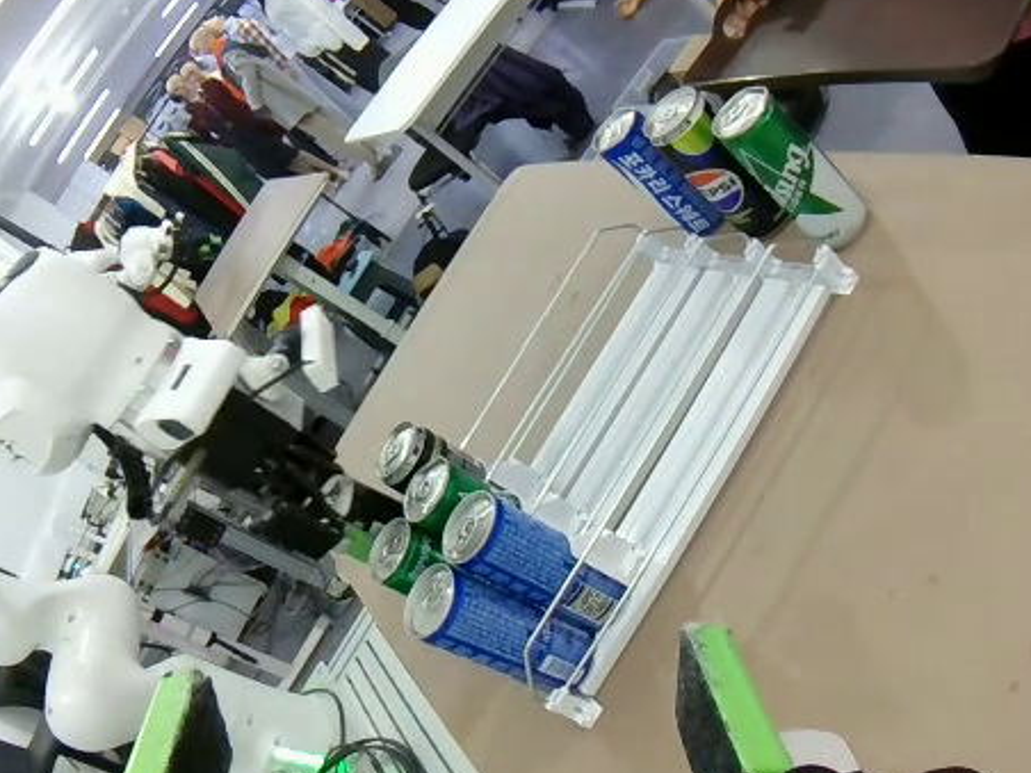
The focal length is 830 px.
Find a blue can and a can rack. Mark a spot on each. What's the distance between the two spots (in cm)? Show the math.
Blue can: at (623, 142), depth: about 66.6 cm
Can rack: at (648, 409), depth: about 67.0 cm
Offset across the image: about 22.7 cm
Depth offset = 67.0 - 66.6 = 0.4 cm
Total distance = sqrt(offset across the image^2 + depth offset^2) = sqrt(22.7^2 + 0.4^2) = 22.7 cm
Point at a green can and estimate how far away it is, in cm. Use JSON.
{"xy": [404, 552], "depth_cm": 58.1}
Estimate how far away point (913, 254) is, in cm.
53.3
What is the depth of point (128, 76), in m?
4.308
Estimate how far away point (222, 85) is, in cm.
459.6
